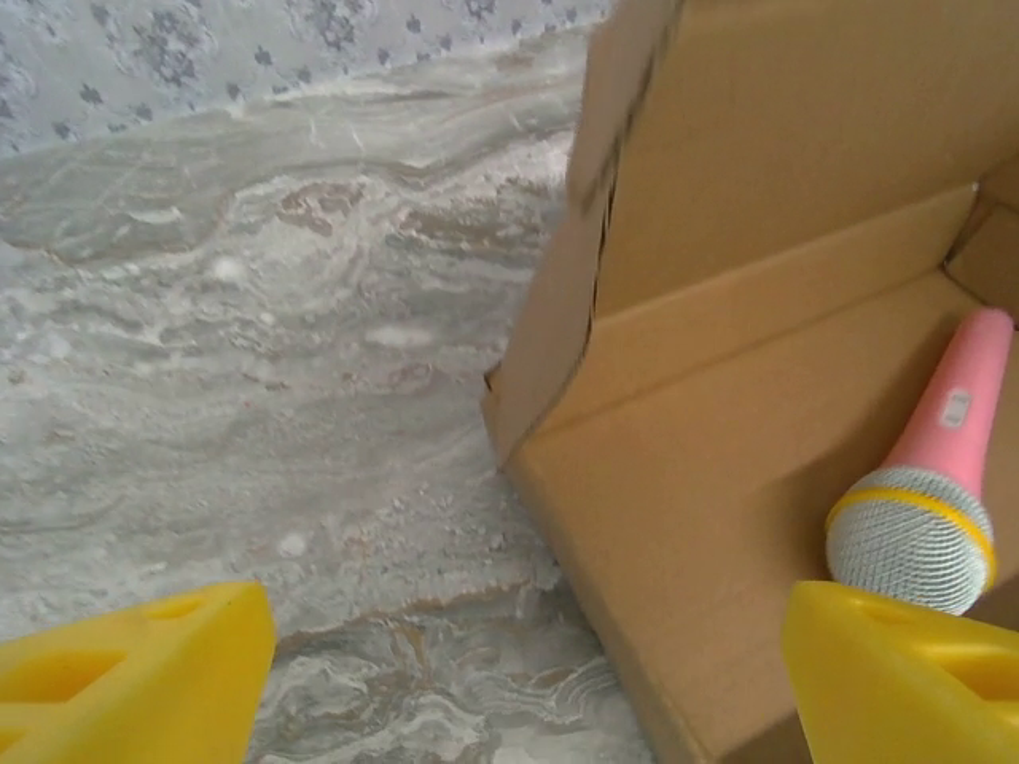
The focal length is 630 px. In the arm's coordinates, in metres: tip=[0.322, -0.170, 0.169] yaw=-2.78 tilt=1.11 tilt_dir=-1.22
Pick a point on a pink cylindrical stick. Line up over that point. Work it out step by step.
Pink cylindrical stick: pixel (946, 436)
Going straight down, the gripper lands at: (520, 758)
Gap right in the image ≈ 0.168 m
Gap up in the image ≈ 0.104 m
Image right, in the arm's axes = (cos(yaw), sin(yaw)) = (cos(-2.78), sin(-2.78)) = (-0.935, -0.354)
Image up, in the arm's axes = (-sin(yaw), cos(yaw)) = (0.354, -0.935)
Move = gap right × image right + gap up × image up = 0.168 × (-0.935, -0.354) + 0.104 × (0.354, -0.935) = (-0.120, -0.157) m
Goal = tip + move = (0.322, -0.170) + (-0.120, -0.157) = (0.202, -0.327) m
Length of the move = √((-0.120)² + (-0.157)²) = 0.198 m
Lined up before moving (within 0.02 m)? 0.198 ≥ 0.02, so no
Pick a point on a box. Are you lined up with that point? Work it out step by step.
Box: pixel (784, 231)
Going straight down, the gripper lands at: (520, 758)
Gap right in the image ≈ 0.105 m
Gap up in the image ≈ 0.170 m
Image right, in the arm's axes = (cos(yaw), sin(yaw)) = (cos(-2.78), sin(-2.78)) = (-0.935, -0.354)
Image up, in the arm's axes = (-sin(yaw), cos(yaw)) = (0.354, -0.935)
Move = gap right × image right + gap up × image up = 0.105 × (-0.935, -0.354) + 0.170 × (0.354, -0.935) = (-0.038, -0.196) m
Goal = tip + move = (0.322, -0.170) + (-0.038, -0.196) = (0.284, -0.366) m
Length of the move = √((-0.038)² + (-0.196)²) = 0.200 m
Lined up (within 0.02 m)? 0.200 ≥ 0.02, so no
